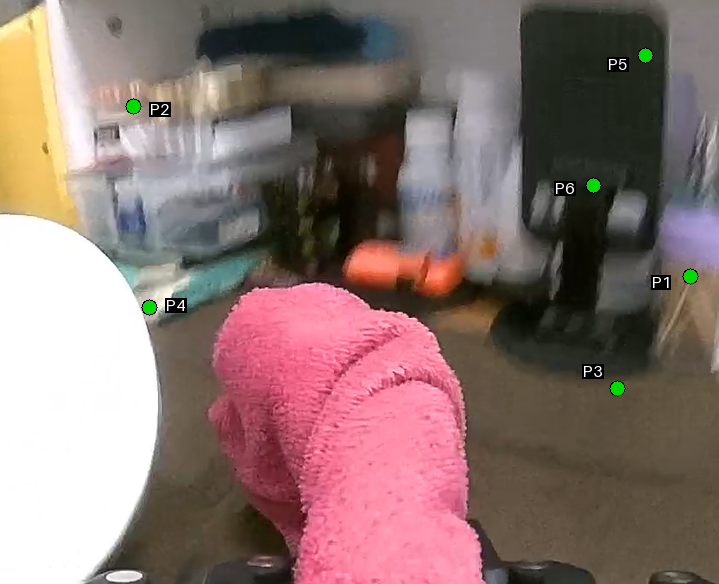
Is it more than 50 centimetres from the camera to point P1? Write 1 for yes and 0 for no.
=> 0
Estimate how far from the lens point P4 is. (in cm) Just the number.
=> 36.8
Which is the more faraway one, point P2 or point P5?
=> point P2
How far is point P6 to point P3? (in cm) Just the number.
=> 9.1
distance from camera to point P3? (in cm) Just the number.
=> 26.4
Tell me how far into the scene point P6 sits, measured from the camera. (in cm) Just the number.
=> 27.5
